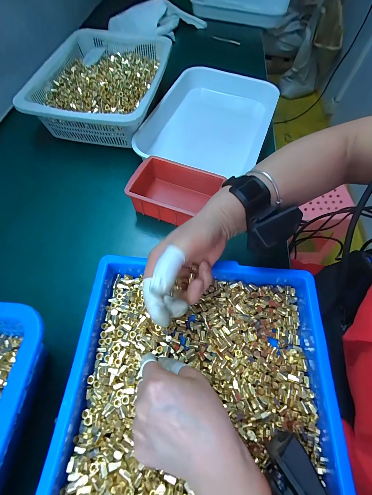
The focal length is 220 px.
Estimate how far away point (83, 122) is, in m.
0.45
